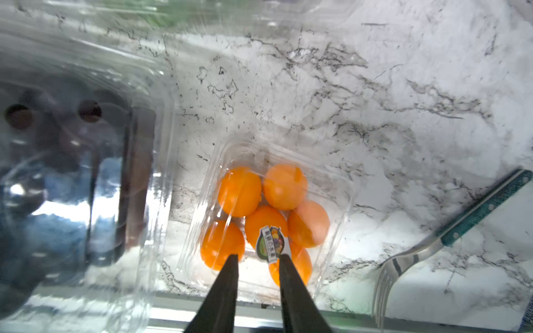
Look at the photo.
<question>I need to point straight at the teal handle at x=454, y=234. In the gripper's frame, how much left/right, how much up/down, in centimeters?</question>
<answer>Move 19.4 centimeters to the right and 5.6 centimeters down.</answer>
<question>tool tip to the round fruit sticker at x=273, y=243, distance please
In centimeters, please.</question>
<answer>That's about 3.8 centimeters.</answer>
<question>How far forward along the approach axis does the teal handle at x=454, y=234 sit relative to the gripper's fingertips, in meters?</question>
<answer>About 0.075 meters, forward only.</answer>
